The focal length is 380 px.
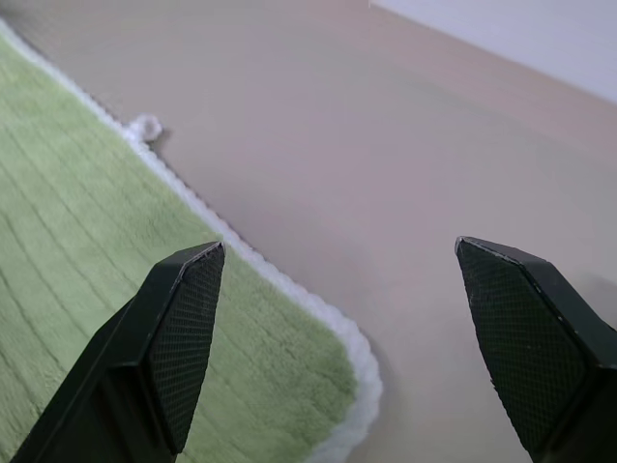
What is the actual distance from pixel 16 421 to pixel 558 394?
0.157 m

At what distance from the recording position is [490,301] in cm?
8.4

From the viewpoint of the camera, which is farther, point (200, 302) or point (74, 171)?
point (74, 171)

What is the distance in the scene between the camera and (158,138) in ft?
0.818

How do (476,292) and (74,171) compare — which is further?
(74,171)

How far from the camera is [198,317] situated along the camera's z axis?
0.266 ft

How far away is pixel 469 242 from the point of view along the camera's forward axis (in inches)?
3.75

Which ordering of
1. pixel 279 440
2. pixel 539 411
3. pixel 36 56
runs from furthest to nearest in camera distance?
pixel 36 56, pixel 279 440, pixel 539 411

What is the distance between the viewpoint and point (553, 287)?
2.72 inches

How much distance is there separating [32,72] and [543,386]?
1.221 feet

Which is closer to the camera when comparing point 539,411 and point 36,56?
point 539,411

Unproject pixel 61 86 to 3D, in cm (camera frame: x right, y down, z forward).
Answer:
(-18.7, -11.0, 28.3)

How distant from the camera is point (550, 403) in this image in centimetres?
6.5

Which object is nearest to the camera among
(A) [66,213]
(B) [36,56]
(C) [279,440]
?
(C) [279,440]

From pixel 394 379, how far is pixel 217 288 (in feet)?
0.299

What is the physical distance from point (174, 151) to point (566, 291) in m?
0.226

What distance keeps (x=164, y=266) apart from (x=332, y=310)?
0.108 meters

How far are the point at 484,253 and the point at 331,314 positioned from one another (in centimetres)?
9.4

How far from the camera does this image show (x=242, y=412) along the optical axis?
5.40 inches

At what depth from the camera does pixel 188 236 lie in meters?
0.191

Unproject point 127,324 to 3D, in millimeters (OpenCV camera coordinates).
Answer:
(-30, 15, 62)

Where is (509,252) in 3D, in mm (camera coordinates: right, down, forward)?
(43, 5, 83)

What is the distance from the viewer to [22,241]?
0.175 meters
